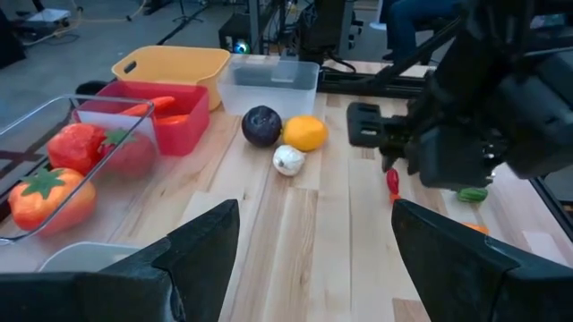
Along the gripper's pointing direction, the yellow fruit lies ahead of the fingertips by thirty-five centimetres.
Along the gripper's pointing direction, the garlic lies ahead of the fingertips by thirty-one centimetres.
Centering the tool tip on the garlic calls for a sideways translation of one centimetre left.
